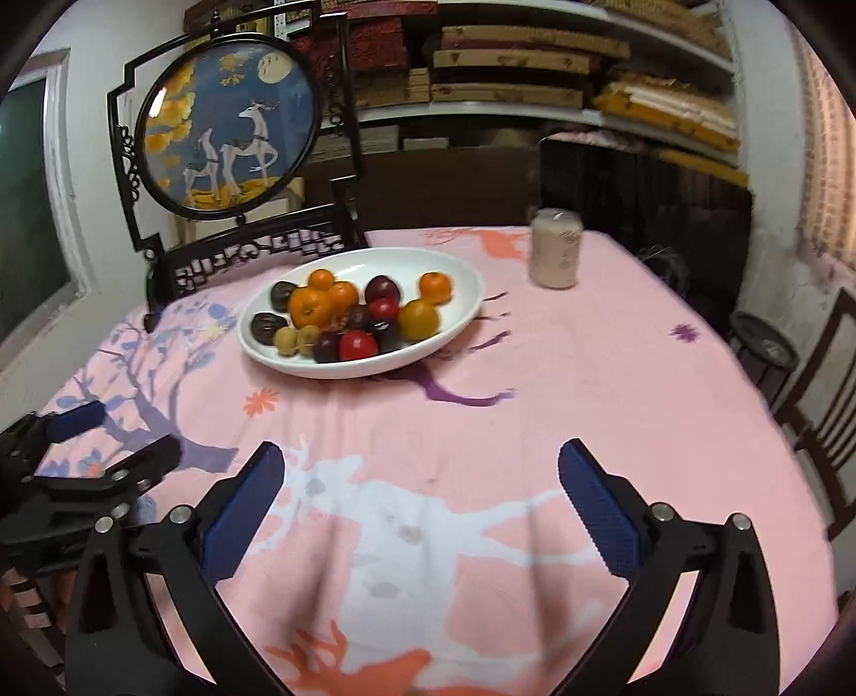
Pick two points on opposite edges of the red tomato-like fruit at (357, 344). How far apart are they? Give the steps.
Real span ≈ 3.0 cm
Endpoints: (339, 346), (376, 343)
Span in the image = sqrt((376 - 339)^2 + (346 - 343)^2) = 37 px
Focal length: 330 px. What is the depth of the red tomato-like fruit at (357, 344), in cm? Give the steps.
Depth = focal length * real span / span in the image = 330 * 3.0 / 37 = 26.8 cm
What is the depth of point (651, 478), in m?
0.163
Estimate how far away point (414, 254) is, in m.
0.417
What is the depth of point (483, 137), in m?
1.012
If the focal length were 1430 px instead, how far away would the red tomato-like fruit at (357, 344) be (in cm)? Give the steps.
Depth = focal length * real span / span in the image = 1430 * 3.0 / 37 = 115.9 cm
